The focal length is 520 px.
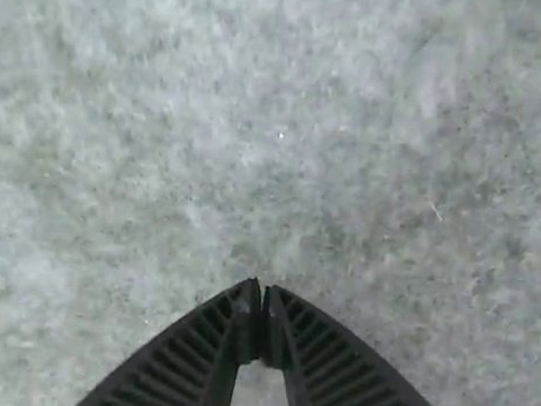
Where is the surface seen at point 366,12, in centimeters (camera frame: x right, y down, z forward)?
(2.3, -4.5, 12.4)

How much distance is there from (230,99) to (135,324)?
0.058 metres

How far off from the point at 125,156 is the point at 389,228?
6.5cm

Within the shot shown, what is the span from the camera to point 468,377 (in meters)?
0.128

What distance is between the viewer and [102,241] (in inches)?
4.89

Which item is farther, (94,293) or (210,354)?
(94,293)

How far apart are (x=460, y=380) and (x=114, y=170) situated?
99mm

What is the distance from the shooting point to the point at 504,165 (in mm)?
126

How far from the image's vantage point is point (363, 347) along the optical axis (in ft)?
0.332

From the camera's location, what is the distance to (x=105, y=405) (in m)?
0.088

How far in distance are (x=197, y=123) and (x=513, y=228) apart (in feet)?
0.268

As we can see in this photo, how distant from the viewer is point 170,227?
0.408ft

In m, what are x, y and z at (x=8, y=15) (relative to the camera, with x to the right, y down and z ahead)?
(-0.059, -0.042, 0.123)

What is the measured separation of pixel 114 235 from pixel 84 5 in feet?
0.175

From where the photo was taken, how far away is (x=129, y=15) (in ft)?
0.406

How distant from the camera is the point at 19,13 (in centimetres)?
12.3

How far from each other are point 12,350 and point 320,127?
89 mm

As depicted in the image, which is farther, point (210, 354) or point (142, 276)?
point (142, 276)

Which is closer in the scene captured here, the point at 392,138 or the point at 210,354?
the point at 210,354

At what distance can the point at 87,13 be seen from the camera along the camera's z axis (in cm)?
12.3

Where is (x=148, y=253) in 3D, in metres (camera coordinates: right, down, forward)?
(-0.029, 0.012, 0.124)
